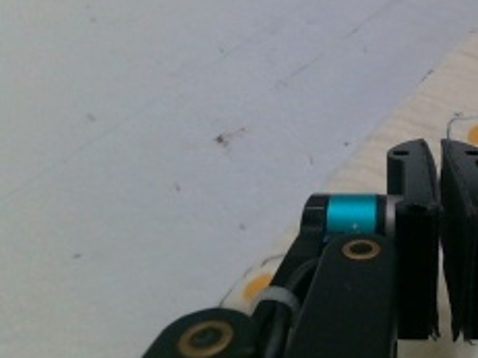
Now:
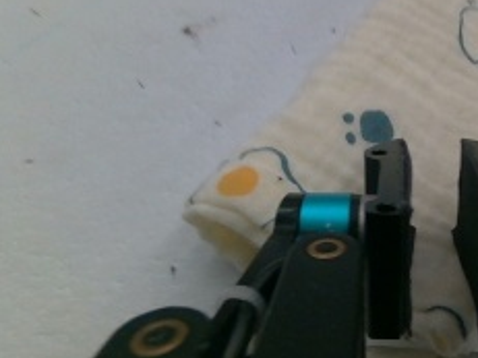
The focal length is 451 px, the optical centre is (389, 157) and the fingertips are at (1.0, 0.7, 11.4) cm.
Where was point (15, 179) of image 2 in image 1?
[64, 272]
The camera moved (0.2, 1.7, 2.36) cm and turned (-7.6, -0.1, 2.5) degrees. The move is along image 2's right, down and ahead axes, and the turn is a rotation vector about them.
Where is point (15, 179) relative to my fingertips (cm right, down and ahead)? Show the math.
Match in image 1: (64, 272)
Lens distortion: small
Corrected for the turn = (64, 272) rotated by (7.6, 0.1, -2.5) degrees = (78, 223)
Disparity in x = 78 - 15 = 63 px
Pixels from centre = 78 - 389 = -311 px
Depth = (focal length * move right - pixels from centre * move ahead) / disparity = (451 * 0.2 - (-311) * 2.36) / 63 = (90.2 - (-733.96)) / 63 = 824.16 / 63 = 13.1 cm
Right of the camera = (x - centre x) * depth / focal length = (15 - 389) * 13.1 / 451 = -10.9 cm
Down from the camera = (y - centre y) * depth / focal length = (179 - 157) * 13.1 / 451 = 0.6 cm
From the fingertips = (right, down, depth) - fingertips = (-10.9, 0.6, 13.1) - (1.0, 0.7, 11.4) = (-11.9, -0.1, 1.7) cm
Between the fingers? no
